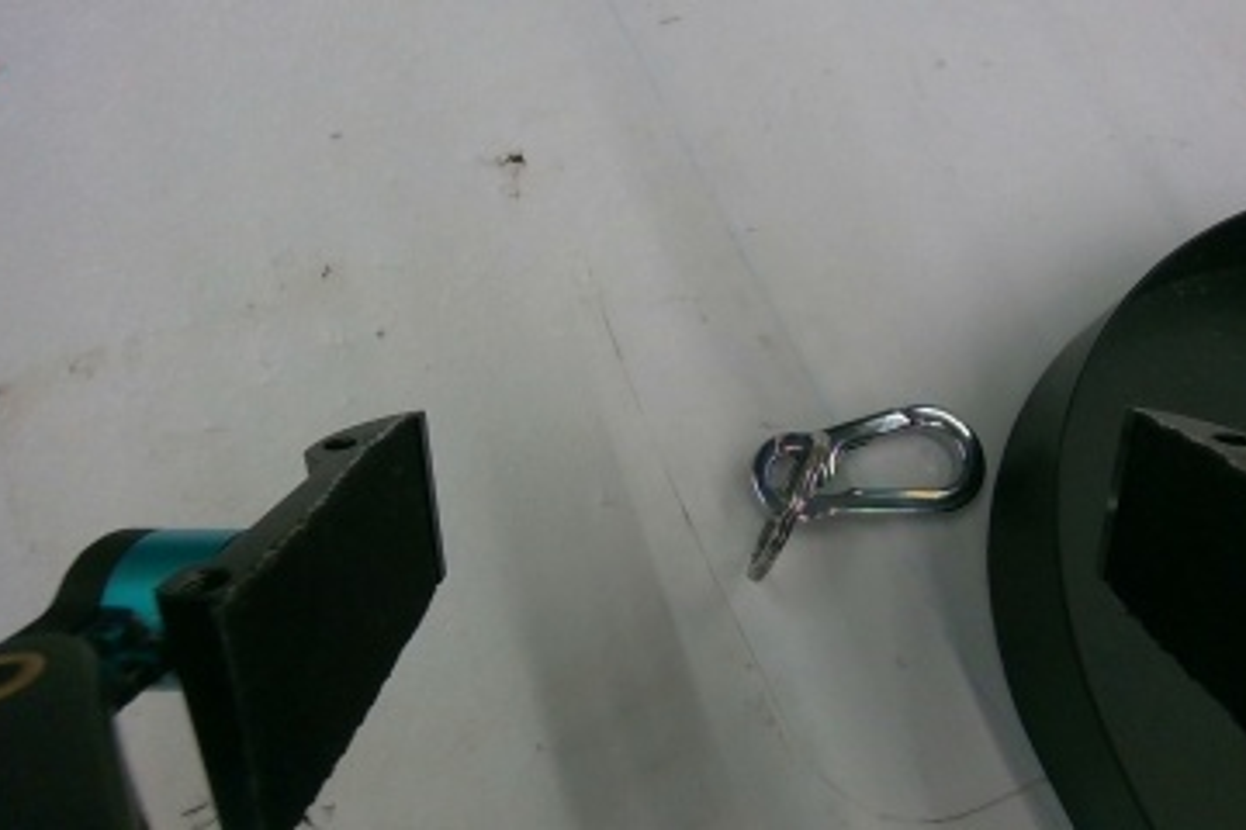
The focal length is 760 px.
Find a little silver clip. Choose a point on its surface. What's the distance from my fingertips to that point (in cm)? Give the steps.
Where the fingertips would meet: at (747, 458), depth ~ 11.2 cm
Little silver clip: at (815, 451), depth ~ 15.1 cm
Ahead = object depth - fingertip depth = 15.1 - 11.2 = 3.9 cm
Right of the fingertips ~ 1.7 cm
Down from the fingertips ~ 0.1 cm
Total distance = sqrt(ahead**2 + right**2 + down**2) = sqrt(3.9**2 + 1.7**2 + 0.1**2) = 4.3 cm
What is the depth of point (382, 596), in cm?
8.2
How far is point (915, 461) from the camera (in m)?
0.16
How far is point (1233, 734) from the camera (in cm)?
14.1
